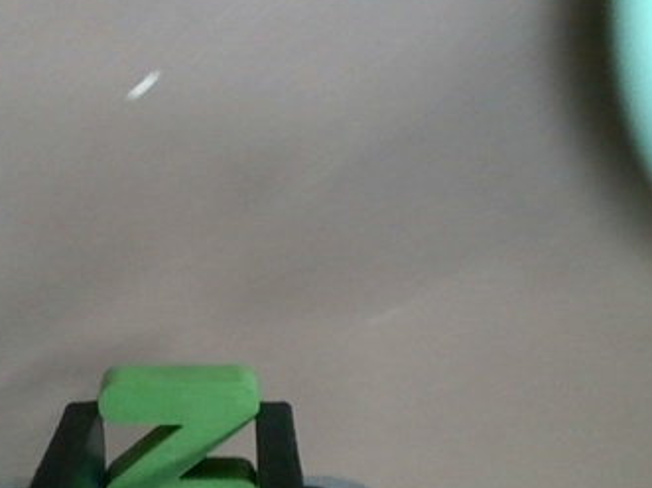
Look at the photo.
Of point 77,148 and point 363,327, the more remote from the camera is point 363,327.
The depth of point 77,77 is 0.20 m.
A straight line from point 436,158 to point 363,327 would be 0.05 m long.
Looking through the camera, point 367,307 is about 0.23 m away.
